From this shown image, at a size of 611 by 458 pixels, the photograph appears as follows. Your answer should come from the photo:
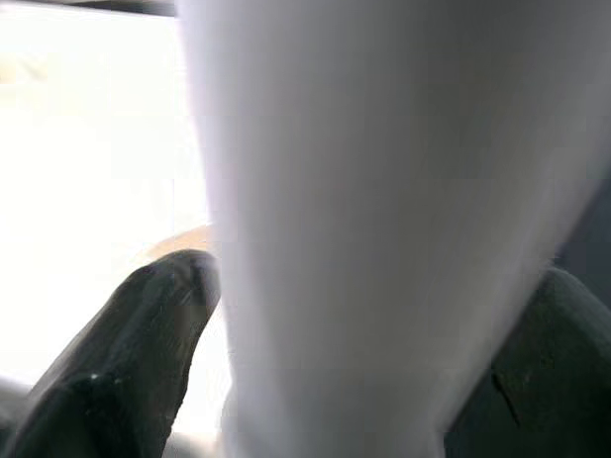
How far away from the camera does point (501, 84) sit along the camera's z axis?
0.200 ft

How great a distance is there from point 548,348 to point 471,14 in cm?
5.5

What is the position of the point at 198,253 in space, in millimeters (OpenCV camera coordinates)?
(-22, 5, 81)

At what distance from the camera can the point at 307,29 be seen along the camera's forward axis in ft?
0.206

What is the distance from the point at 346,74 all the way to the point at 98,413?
6.0 cm

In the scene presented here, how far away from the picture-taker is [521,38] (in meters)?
0.059

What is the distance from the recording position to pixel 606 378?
59mm

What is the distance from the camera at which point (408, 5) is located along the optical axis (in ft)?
0.182

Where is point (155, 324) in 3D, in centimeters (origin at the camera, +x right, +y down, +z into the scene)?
(-2.4, 1.6, 6.5)

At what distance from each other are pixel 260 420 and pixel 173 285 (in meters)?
0.029

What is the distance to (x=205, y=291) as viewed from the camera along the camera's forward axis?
0.081 meters

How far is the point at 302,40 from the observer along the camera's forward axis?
6.4 cm

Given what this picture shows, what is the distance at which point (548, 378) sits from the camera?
0.068 m

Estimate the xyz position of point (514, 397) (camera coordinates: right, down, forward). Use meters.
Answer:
(0.039, 0.031, 0.074)

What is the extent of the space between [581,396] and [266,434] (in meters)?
0.052

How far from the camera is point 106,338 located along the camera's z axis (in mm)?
60

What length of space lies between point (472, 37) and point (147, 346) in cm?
6.7
